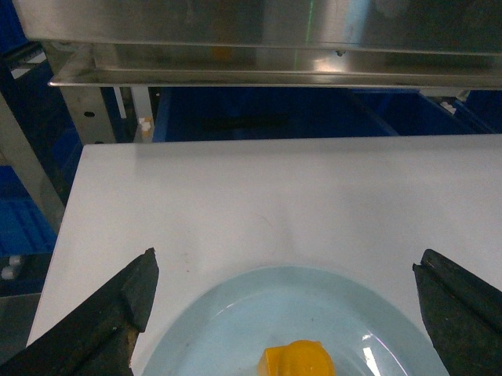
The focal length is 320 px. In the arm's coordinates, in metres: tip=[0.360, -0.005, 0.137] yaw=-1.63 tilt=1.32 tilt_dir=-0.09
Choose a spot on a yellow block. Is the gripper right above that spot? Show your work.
Yellow block: pixel (298, 359)
Spot straight below the gripper: (261, 353)
Offset right in the image ≈ 0.015 m
Offset up in the image ≈ -0.007 m
Image right, in the arm's axes = (cos(yaw), sin(yaw)) = (cos(-1.63), sin(-1.63)) = (-0.059, -0.998)
Image up, in the arm's axes = (-sin(yaw), cos(yaw)) = (0.998, -0.059)
Move = offset right × image right + offset up × image up = 0.015 × (-0.059, -0.998) + (-0.007) × (0.998, -0.059) = (-0.008, -0.015) m
Goal = tip + move = (0.360, -0.005) + (-0.008, -0.015) = (0.352, -0.020) m
Distance to move = √((-0.008)² + (-0.015)²) = 0.017 m
Lined up (within 0.02 m)? 0.017 < 0.02, so yes
